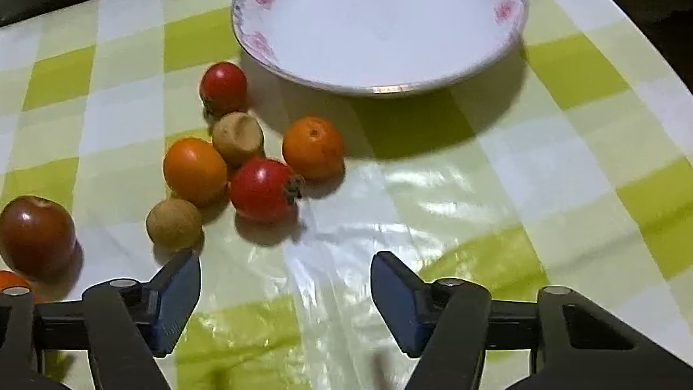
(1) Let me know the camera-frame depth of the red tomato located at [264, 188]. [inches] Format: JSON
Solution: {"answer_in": 8.8}
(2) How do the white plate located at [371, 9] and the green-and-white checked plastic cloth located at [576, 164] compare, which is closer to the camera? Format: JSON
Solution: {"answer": "green-and-white checked plastic cloth"}
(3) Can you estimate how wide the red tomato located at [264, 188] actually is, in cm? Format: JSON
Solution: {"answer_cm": 3.4}
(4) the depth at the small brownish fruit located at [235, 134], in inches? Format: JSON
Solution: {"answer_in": 9.8}
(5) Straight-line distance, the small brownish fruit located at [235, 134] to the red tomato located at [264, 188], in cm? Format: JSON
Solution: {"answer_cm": 4.0}
